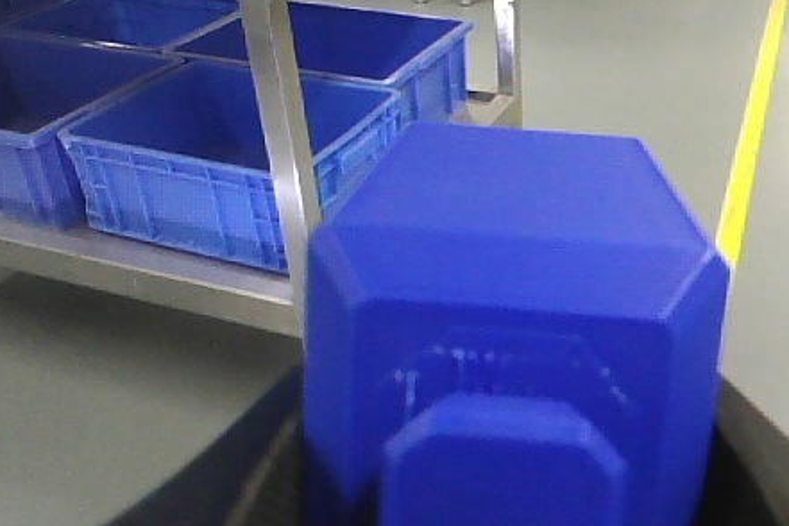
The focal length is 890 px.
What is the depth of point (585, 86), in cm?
277.4
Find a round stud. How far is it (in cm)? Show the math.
Position in the image: (509, 346)
Endpoints: (306, 362), (716, 395)
Span in pixels = √((716 - 306)² + (395 - 362)²) = 411 px
Actual span ≈ 4.5 cm
Distance from the camera = focal length × actual span / span in pixels = 890 × 4.5 / 411 = 9.7 cm
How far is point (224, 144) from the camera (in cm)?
160.6
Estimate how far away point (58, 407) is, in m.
1.604
